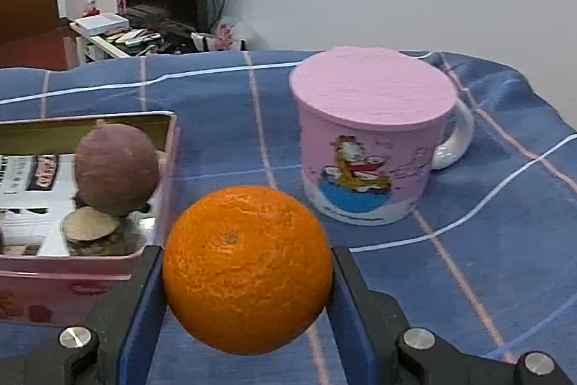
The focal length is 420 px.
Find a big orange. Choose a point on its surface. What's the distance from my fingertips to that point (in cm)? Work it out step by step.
Where the fingertips would meet: pixel (245, 263), depth ≈ 12.9 cm
Big orange: pixel (247, 267), depth ≈ 9.4 cm
Ahead = object depth − fingertip depth = 9.4 − 12.9 = -3.5 cm
Right of the fingertips ≈ 0.0 cm
Down from the fingertips ≈ -0.9 cm
Distance = √(ahead² + right² + down²) = √((-3.5)² + 0.0² + (-0.9)²) = 3.6 cm
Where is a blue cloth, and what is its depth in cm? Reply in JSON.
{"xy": [547, 257], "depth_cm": 17.9}
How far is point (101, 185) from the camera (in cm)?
20.1
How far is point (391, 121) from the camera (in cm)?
20.9
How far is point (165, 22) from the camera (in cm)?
177.0
